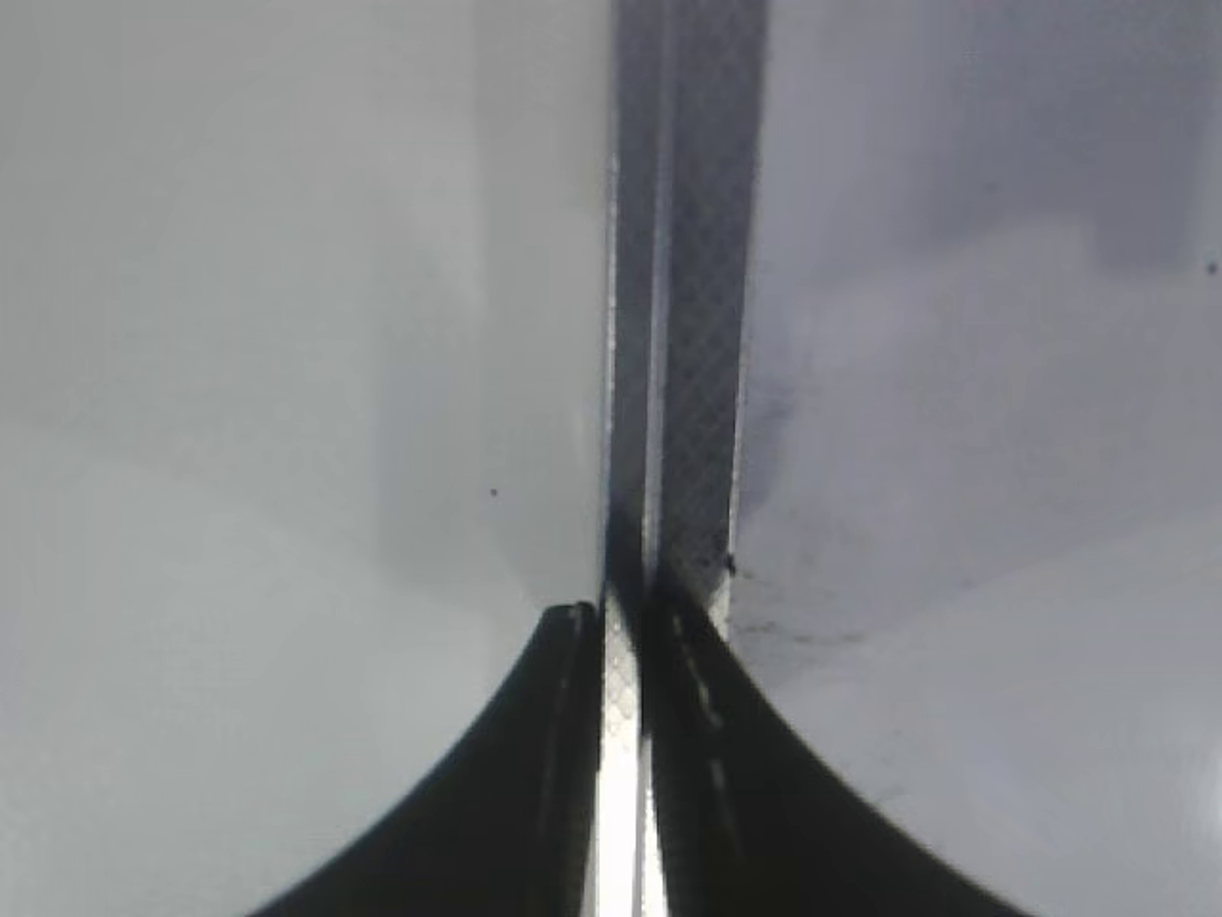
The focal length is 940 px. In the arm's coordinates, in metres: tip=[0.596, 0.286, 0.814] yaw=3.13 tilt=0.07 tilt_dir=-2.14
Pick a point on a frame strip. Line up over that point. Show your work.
Frame strip: at (621, 619)
Where the gripper would land: (628, 658)
Error right in the picture: about -0.001 m
Error up in the picture: about 0.005 m
Picture right, in the arm's axes = (cos(yaw), sin(yaw)) = (cos(3.13), sin(3.13)) = (-1.000, 0.012)
Picture up, in the arm's axes = (-sin(yaw), cos(yaw)) = (-0.012, -1.000)
Move = error right * picture right + error up * picture up = -0.001 * (-1.000, 0.012) + 0.005 * (-0.012, -1.000) = (0.001, -0.005) m
Target = tip + move = (0.596, 0.286) + (0.001, -0.005) = (0.597, 0.281) m
Distance to move = sqrt(0.001^2 + (-0.005)^2) = 0.005 m
Lined up already (within 0.02 m)? 0.005 < 0.02, so yes
